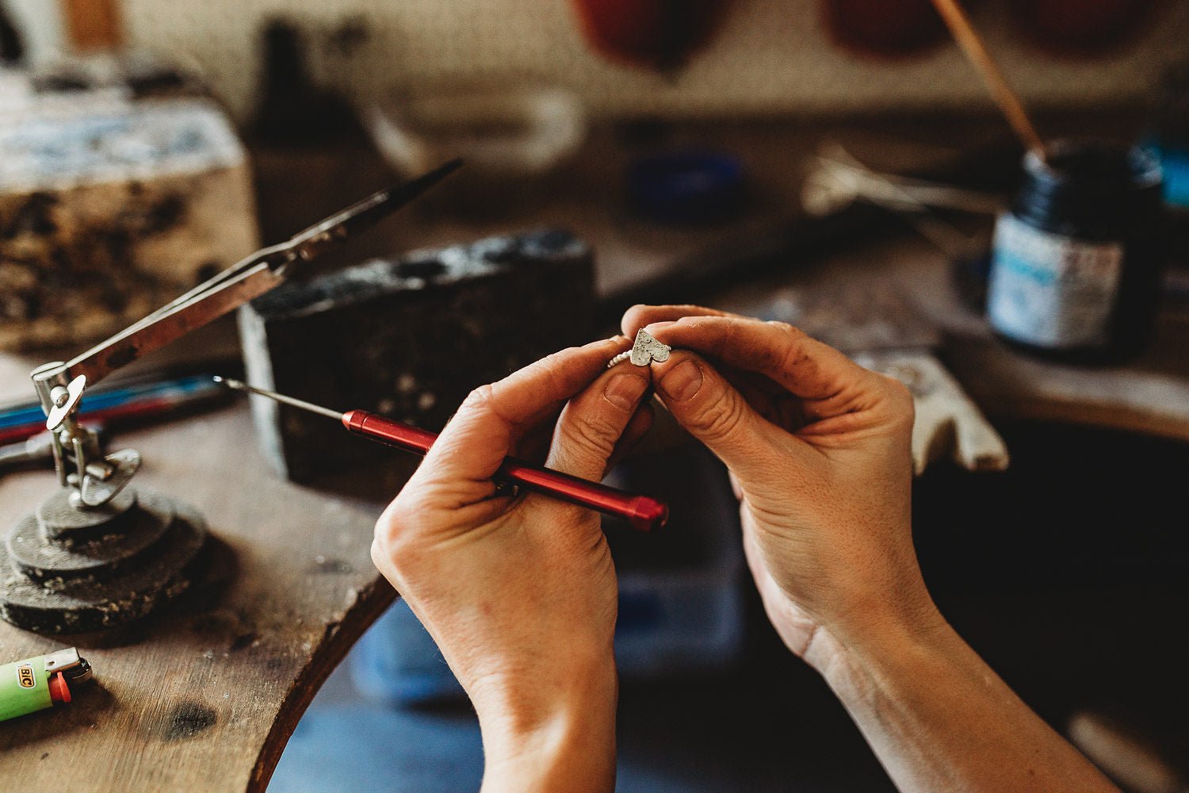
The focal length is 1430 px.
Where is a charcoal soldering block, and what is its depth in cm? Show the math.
Position in the image: (408, 340)
Edge pixels: (254, 404), (591, 264)
Span in pixels = sqrt((591 - 254)**2 + (404 - 264)**2) = 365 px
Physical span ~ 14.5 cm
Depth = focal length * physical span / span in pixels = 1430 * 14.5 / 365 = 56.8 cm
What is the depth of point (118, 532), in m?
0.50
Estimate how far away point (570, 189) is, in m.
0.84
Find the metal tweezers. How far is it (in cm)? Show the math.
Position in the image: (244, 281)
Edge pixels: (69, 377), (461, 163)
Span in pixels = sqrt((461 - 69)**2 + (377 - 163)**2) = 447 px
Physical span ~ 16.1 cm
Depth = focal length * physical span / span in pixels = 1430 * 16.1 / 447 = 51.5 cm
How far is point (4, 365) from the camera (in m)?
0.63
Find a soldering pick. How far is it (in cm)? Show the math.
Position in the image: (506, 472)
Edge pixels: (214, 380), (667, 519)
Span in pixels = sqrt((667 - 214)**2 + (519 - 380)**2) = 474 px
Physical span ~ 14.8 cm
Depth = focal length * physical span / span in pixels = 1430 * 14.8 / 474 = 44.6 cm
